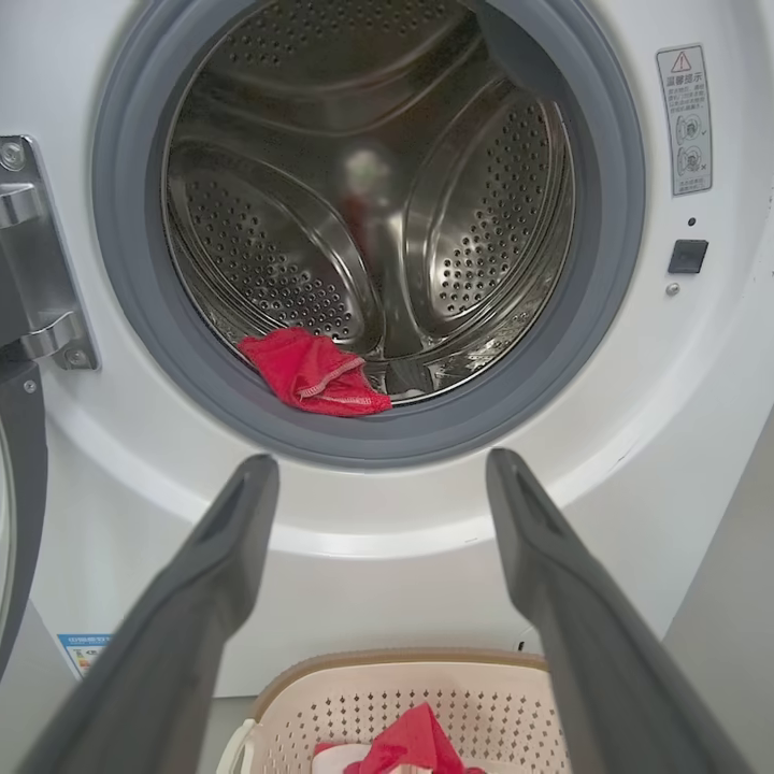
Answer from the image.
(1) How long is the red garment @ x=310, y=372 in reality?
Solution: around 5.4 in
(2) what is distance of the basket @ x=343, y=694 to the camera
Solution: around 20.6 in
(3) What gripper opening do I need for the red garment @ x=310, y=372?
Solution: around 2.7 in
